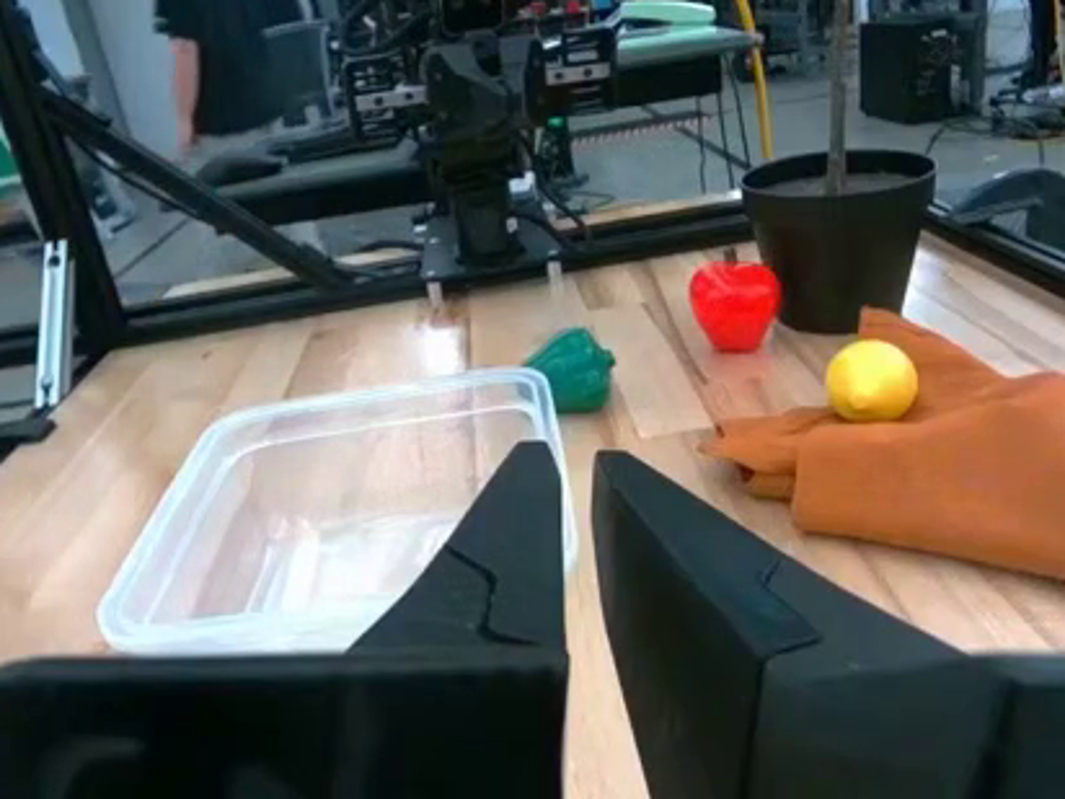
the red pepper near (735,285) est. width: 5.4cm
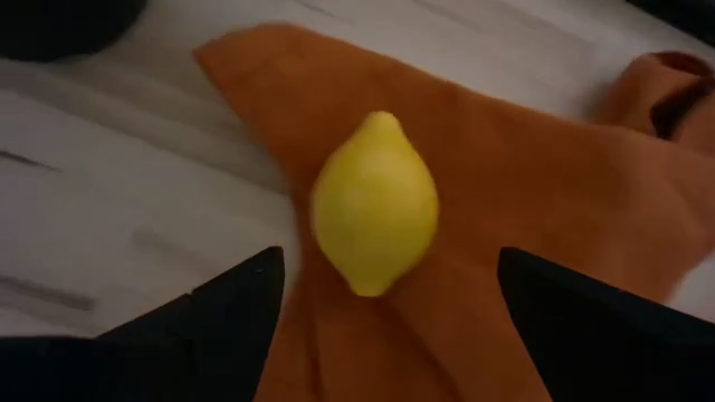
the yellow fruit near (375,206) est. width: 4.6cm
